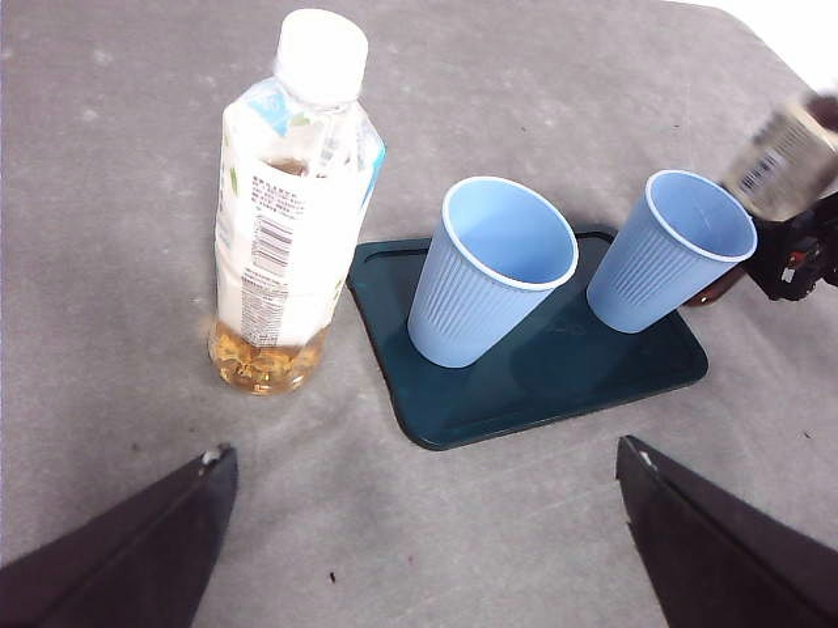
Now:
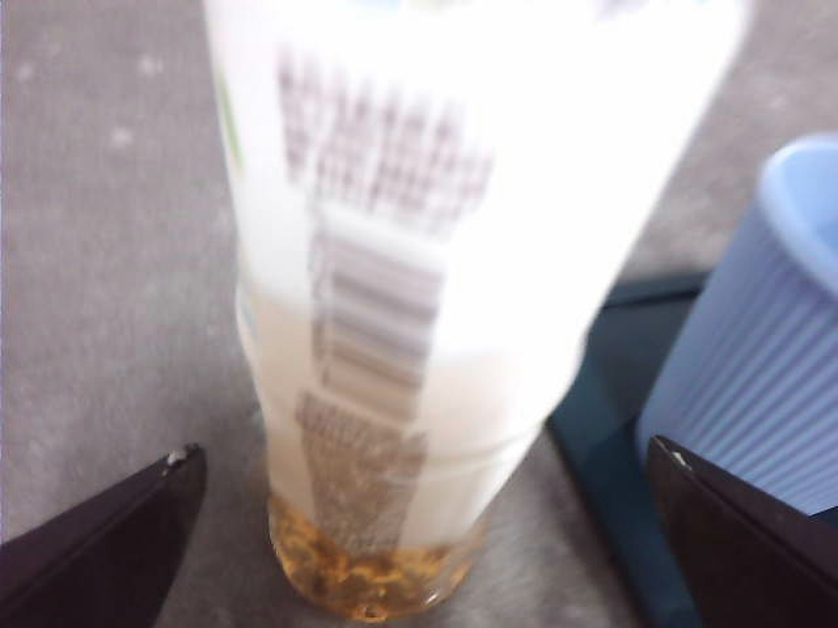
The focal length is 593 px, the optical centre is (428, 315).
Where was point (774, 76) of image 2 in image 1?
[548, 106]
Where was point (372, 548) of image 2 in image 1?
[265, 343]
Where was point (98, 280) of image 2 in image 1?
[90, 216]
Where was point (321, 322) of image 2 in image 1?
[255, 242]
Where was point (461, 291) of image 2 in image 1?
[299, 234]
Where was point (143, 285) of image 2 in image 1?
[119, 221]
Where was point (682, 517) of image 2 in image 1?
on the gripper
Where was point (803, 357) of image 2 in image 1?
[451, 273]
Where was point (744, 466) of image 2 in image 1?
[441, 326]
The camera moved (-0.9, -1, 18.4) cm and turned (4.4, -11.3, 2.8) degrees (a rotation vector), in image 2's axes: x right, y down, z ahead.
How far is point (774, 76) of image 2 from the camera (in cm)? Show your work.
In image 1: (548, 106)
Lens distortion: small
Without the rotation = (548, 106) rotated by (-4.4, 11.3, -2.8) degrees = (662, 137)
Disparity in x = 662 - 774 = -112 px
Pixels from centre = 662 - 428 = 234 px
Depth = (focal length · move right - pixels from centre · move ahead) / disparity = (593 · (-0.9) - 234 · 18.4) / (-112) = (-533.7 - 4305.6) / (-112) = -4839.3 / (-112) = 43.2 cm
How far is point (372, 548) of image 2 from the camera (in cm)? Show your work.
In image 1: (265, 343)
Lens distortion: small
Without the rotation = (265, 343) rotated by (-4.4, 11.3, -2.8) degrees = (388, 392)
Disparity in y = 392 - 548 = -156 px
Pixels from centre = 392 - 315 = 77 px
Depth = (focal length · move down - pixels from centre · move ahead) / disparity = (593 · (-1) - 77 · 18.4) / (-156) = (-593 - 1416.8) / (-156) = -2009.8 / (-156) = 12.9 cm
